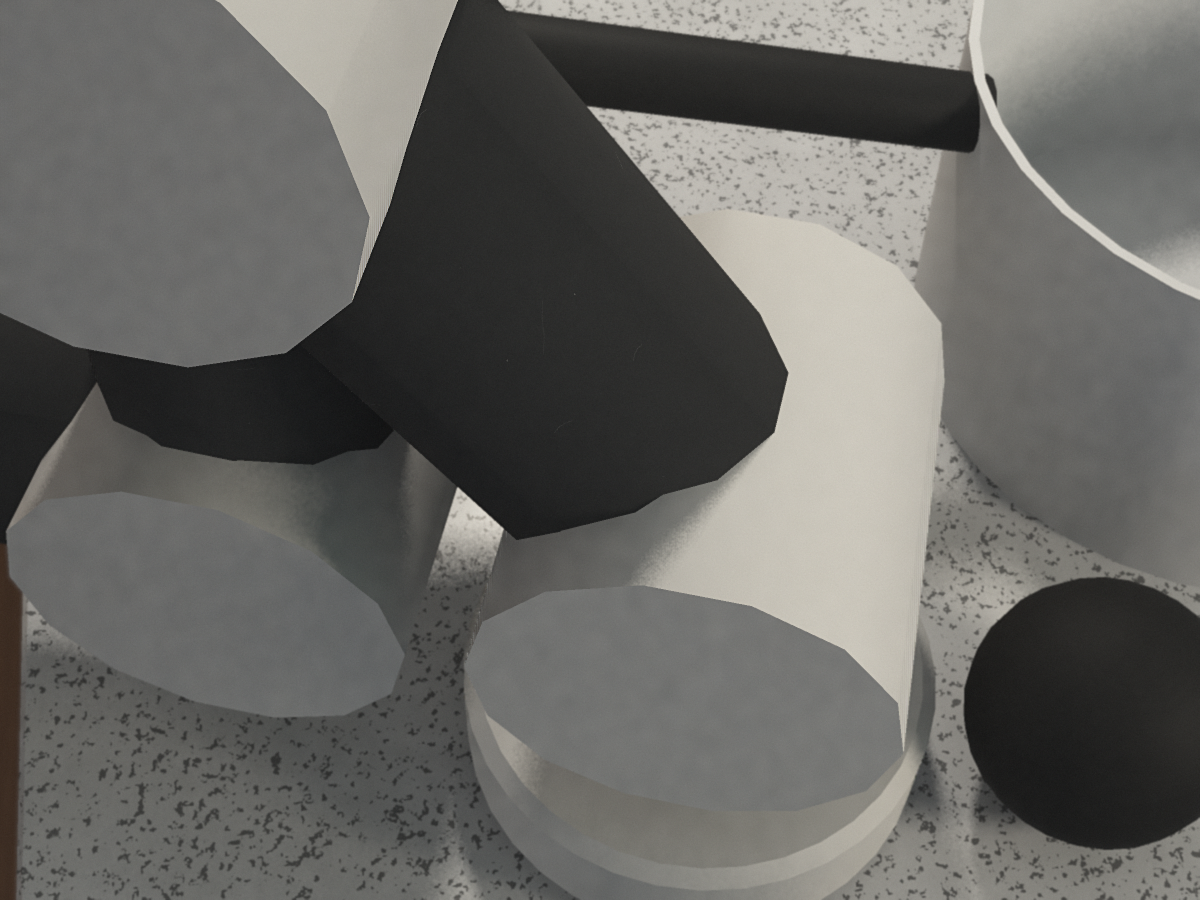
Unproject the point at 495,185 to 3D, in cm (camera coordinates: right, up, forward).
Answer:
(-1.8, 4.6, 29.7)

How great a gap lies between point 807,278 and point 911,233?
0.224 m

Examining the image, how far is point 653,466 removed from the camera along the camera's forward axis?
0.334m

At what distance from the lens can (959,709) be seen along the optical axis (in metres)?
0.477

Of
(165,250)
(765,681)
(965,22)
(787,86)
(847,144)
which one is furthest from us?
(965,22)

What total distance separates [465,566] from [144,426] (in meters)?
0.157

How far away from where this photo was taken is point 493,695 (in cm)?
37.5

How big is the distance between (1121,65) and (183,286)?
1.326 ft

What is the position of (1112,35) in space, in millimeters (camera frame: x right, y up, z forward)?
(172, 139, 570)

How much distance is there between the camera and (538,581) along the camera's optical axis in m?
0.340

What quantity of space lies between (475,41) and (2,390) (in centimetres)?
16.0

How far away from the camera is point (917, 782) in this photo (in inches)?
18.25

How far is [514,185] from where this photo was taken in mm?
299

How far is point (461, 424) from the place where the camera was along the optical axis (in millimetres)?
322

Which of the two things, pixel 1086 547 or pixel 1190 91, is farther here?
pixel 1190 91

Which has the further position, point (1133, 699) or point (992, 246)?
point (992, 246)

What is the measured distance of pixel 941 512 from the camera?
517mm
